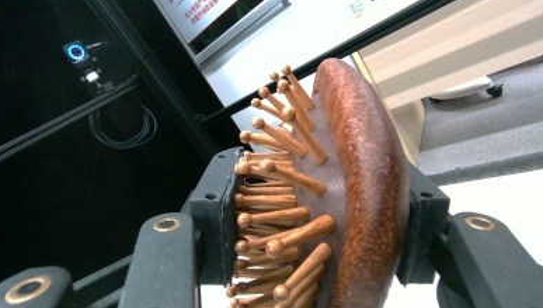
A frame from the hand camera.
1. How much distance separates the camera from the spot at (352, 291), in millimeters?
About 66 millimeters.
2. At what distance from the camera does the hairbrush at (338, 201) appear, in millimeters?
Estimated at 80 millimeters.
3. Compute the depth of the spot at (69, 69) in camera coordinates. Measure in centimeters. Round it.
122 centimeters from the camera.
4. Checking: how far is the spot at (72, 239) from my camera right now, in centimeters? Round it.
116 centimeters.
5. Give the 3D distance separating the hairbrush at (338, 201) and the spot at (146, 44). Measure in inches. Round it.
58 inches or so.
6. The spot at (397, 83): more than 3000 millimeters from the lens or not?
nope
